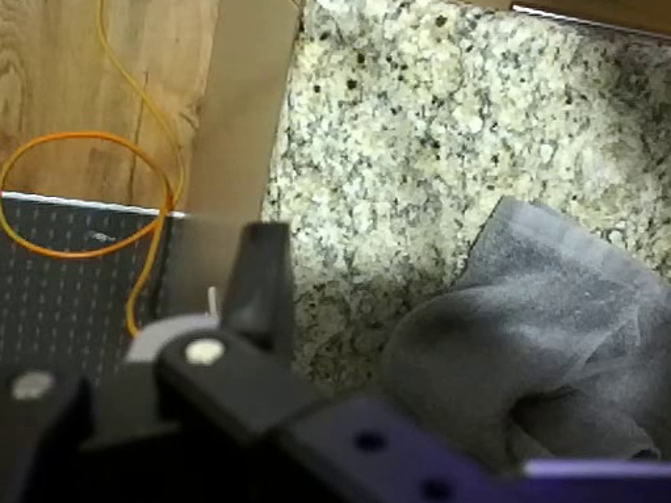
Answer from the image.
Input: I need to know: is point <180, 252> nearer the camera than point <569, 281> is? (yes/no)
Output: No.
Input: What depth would a depth sensor at the camera report for point <431, 188>? Tell me briefly.
Output: From the viewpoint of this photo, point <431, 188> is 25.5 inches away.
Input: Distance of point <158, 428> from the lens? Tell me briefly.
Output: The camera is separated from point <158, 428> by 4.5 inches.
Input: Point <185, 216> is how far from the camera? Tell me briefly.
Output: Point <185, 216> appears at a camera distance of 55.5 inches.
Input: Let me check the distance from point <34, 175> to point <641, 225>. Tell me briefly.
Output: Between point <34, 175> and point <641, 225>, the distance is 41.1 inches.
Input: What's the distance from my viewpoint to point <34, 175>? Tell me briefly.
Output: Point <34, 175> appears at a camera distance of 58.1 inches.
Input: How far into the scene is point <641, 225>, counting from the camera? Tell me briefly.
Output: Point <641, 225> appears at a camera distance of 26.9 inches.
Input: How far do you reckon point <569, 281> is from point <431, 188>? Tell me briefly.
Output: From point <569, 281> to point <431, 188> it is 4.5 inches.
